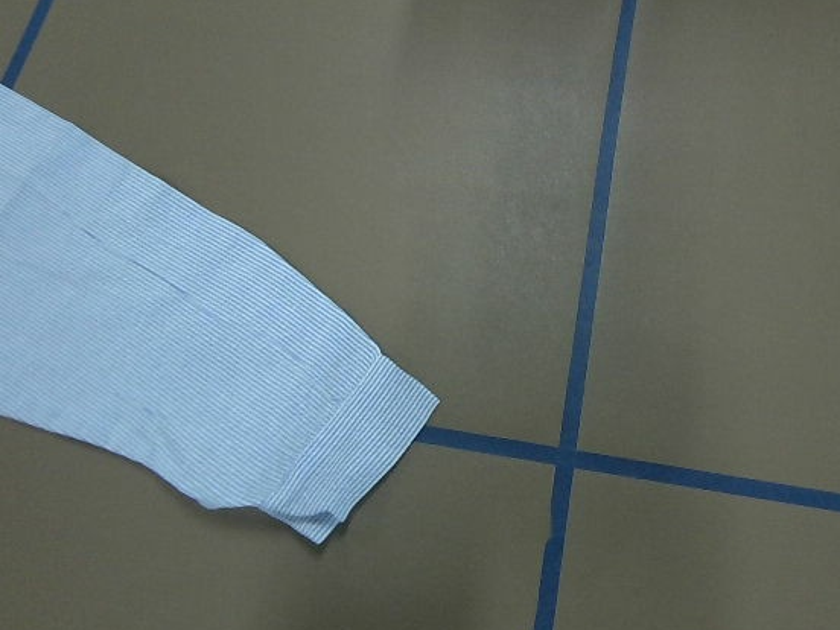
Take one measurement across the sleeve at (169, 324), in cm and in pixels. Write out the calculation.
True size ≈ 14.8 cm
Endpoints: (96, 445), (231, 224)
Size in the image = √((231 − 96)² + (445 − 224)²) = 259 px
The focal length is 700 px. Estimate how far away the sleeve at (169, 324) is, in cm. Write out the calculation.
Depth = focal length × true size ÷ size in the image = 700 × 14.8 ÷ 259 = 40.0 cm
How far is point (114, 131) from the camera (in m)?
0.453
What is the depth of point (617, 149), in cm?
45.1
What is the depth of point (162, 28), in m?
0.478
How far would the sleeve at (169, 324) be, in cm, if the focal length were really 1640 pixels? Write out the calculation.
Depth = focal length × true size ÷ size in the image = 1640 × 14.8 ÷ 259 = 93.7 cm
